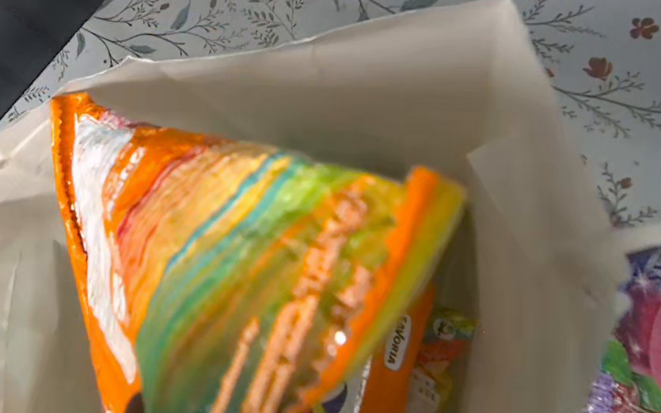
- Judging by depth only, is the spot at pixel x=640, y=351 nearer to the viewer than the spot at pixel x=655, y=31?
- yes
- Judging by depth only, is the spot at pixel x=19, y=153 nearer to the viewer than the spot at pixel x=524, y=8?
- yes
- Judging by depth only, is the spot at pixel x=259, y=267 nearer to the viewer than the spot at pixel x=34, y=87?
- yes
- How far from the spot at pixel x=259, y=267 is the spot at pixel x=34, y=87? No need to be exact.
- Close to 50 centimeters.
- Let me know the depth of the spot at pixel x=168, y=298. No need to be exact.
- Around 8 centimeters.
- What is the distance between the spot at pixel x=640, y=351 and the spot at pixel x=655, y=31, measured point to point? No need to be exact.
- I get 21 centimeters.
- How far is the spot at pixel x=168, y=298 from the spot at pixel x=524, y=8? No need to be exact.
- Straight line: 42 centimeters.
